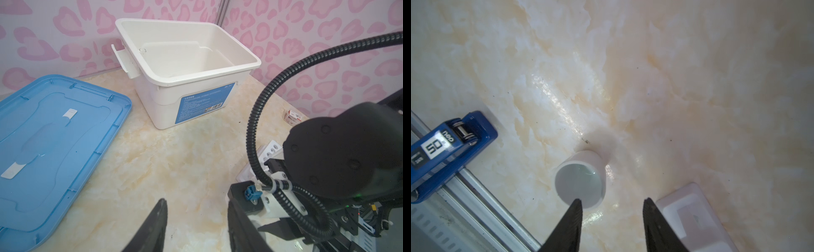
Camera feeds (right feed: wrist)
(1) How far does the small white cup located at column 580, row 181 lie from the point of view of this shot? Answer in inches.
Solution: 5.3 inches
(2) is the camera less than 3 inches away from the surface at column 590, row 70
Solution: no
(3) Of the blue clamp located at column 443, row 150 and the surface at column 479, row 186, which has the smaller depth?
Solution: the blue clamp located at column 443, row 150
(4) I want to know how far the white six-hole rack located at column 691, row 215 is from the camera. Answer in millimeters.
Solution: 131 millimeters
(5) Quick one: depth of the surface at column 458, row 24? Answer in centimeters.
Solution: 12.9 centimeters
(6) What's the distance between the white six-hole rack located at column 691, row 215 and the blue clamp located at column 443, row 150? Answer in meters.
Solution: 0.226 meters
